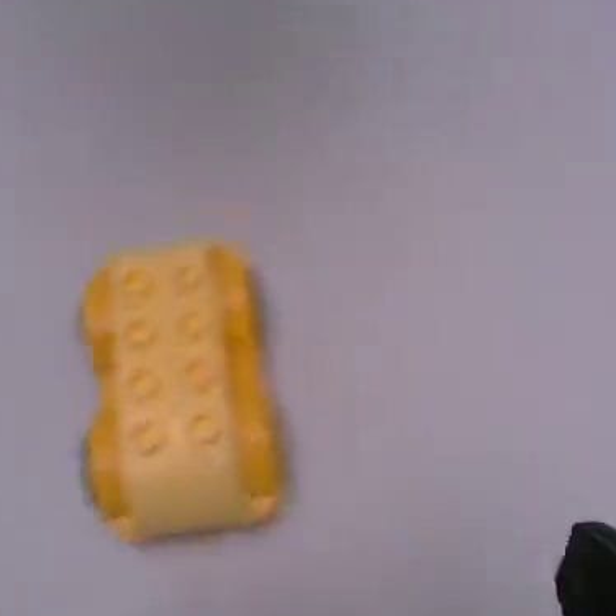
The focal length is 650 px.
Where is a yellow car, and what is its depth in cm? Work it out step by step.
Position in the image: (177, 392)
Edge pixels: (154, 250), (194, 535)
Apparent size = √((194 − 154)² + (535 − 250)²) = 288 px
Physical size ≈ 8.7 cm
Depth = focal length × physical size / apparent size = 650 × 8.7 / 288 = 19.6 cm
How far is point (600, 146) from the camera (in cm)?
24.8
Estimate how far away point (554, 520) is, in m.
0.195
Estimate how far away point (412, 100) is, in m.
0.263
